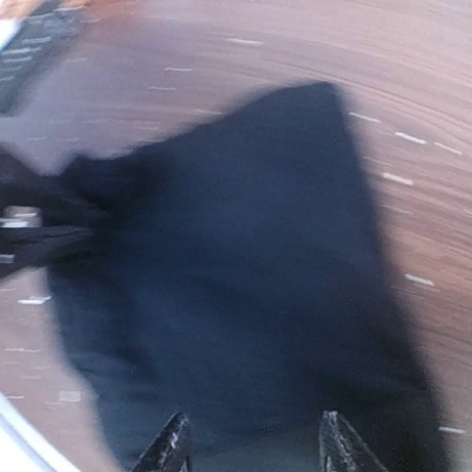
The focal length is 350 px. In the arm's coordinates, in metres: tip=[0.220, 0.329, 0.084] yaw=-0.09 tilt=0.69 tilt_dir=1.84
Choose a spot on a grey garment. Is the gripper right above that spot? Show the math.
Grey garment: at (281, 463)
Spot straight below the gripper: (295, 389)
Offset right in the image ≈ -0.007 m
Offset up in the image ≈ -0.038 m
Image right, in the arm's axes = (cos(yaw), sin(yaw)) = (cos(-0.09), sin(-0.09)) = (0.996, -0.090)
Image up, in the arm's axes = (-sin(yaw), cos(yaw)) = (0.090, 0.996)
Move = offset right × image right + offset up × image up = -0.007 × (0.996, -0.090) + (-0.038) × (0.090, 0.996) = (-0.010, -0.037) m
Target = tip + move = (0.220, 0.329) + (-0.010, -0.037) = (0.210, 0.292) m
Length of the move = √((-0.010)² + (-0.037)²) = 0.038 m
Lined up (within 0.02 m)? 0.038 ≥ 0.02, so no
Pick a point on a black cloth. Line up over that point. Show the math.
Black cloth: at (230, 302)
Spot straight below the gripper: (295, 389)
Offset right in the image ≈ -0.031 m
Offset up in the image ≈ 0.043 m
Image right, in the arm's axes = (cos(yaw), sin(yaw)) = (cos(-0.09), sin(-0.09)) = (0.996, -0.090)
Image up, in the arm's axes = (-sin(yaw), cos(yaw)) = (0.090, 0.996)
Move = offset right × image right + offset up × image up = -0.031 × (0.996, -0.090) + 0.043 × (0.090, 0.996) = (-0.027, 0.046) m
Target = tip + move = (0.220, 0.329) + (-0.027, 0.046) = (0.193, 0.375) m
Length of the move = √((-0.027)² + 0.046²) = 0.053 m
Already lined up (within 0.02 m)? 0.053 ≥ 0.02, so no
